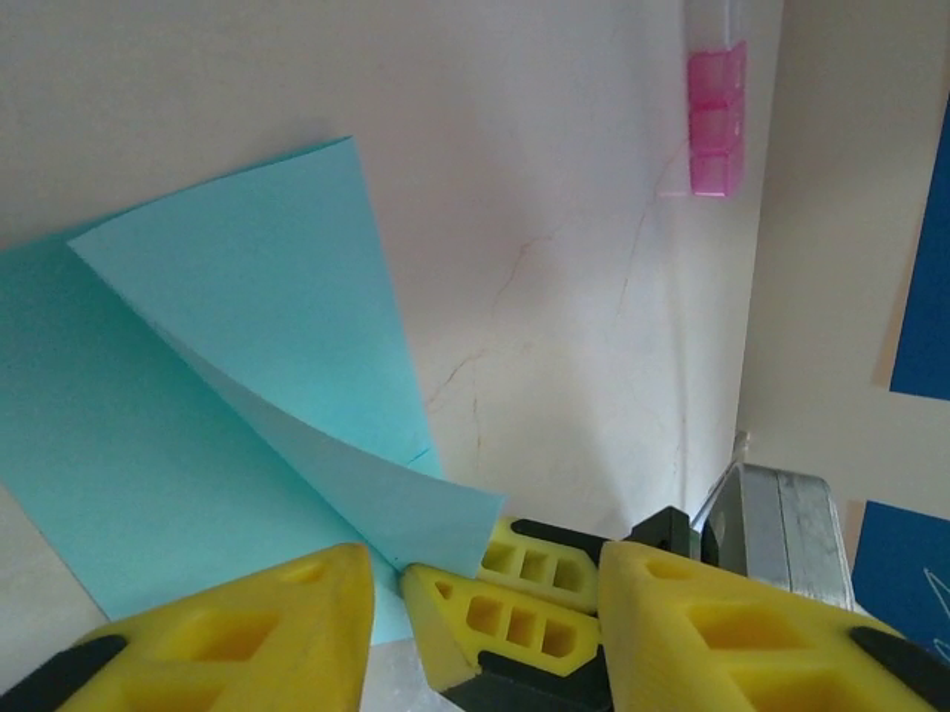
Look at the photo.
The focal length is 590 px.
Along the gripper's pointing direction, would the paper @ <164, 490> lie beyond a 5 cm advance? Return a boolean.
False

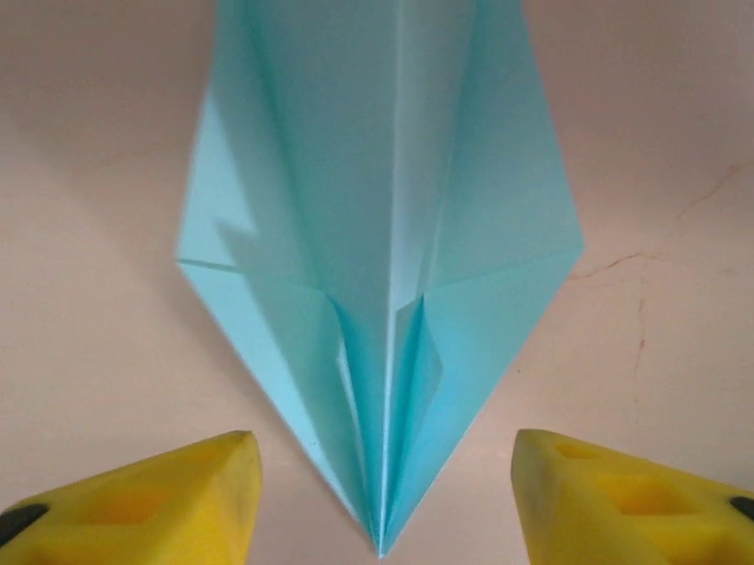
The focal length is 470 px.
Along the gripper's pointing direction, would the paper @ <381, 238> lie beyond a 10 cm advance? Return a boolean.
False

